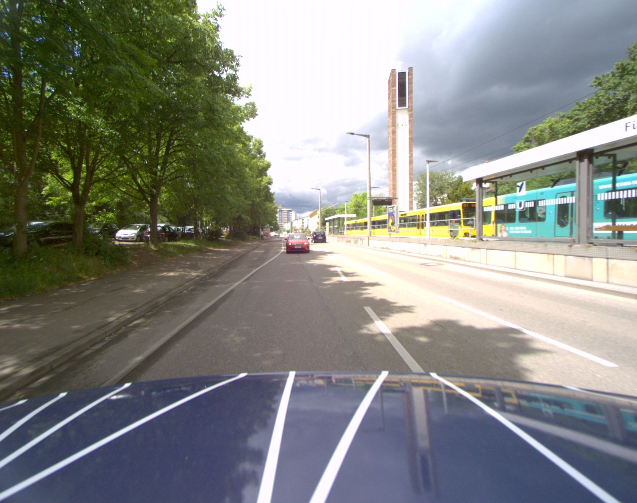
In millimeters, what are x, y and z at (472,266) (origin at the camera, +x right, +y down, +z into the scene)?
(5615, 524, 10871)

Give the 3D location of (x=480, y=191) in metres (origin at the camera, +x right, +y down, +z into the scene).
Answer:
(5.92, -2.25, 10.69)

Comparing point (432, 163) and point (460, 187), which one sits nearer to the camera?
point (432, 163)

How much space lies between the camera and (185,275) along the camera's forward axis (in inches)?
384

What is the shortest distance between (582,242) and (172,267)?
13621 mm

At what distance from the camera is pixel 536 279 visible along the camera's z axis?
826 cm

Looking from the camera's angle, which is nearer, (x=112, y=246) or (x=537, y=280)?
(x=537, y=280)

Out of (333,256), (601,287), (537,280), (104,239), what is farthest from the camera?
(333,256)

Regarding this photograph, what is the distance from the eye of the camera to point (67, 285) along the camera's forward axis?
6838mm

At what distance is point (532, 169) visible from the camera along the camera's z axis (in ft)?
28.8

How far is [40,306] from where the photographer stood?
17.4 feet

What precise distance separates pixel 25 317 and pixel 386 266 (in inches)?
446

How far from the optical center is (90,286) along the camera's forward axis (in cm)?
728

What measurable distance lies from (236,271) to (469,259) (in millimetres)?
9496

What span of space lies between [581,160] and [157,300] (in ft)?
35.7

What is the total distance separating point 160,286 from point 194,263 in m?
5.80

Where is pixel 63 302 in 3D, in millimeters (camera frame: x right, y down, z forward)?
(-5802, 1153, 5744)

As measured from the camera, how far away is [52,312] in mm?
5040

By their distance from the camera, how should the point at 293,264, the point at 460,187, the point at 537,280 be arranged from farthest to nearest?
the point at 460,187 → the point at 293,264 → the point at 537,280

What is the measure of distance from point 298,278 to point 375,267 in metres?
3.73

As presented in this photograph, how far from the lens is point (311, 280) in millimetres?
9342

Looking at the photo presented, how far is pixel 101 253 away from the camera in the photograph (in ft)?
30.8

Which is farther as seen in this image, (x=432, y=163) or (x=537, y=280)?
(x=432, y=163)
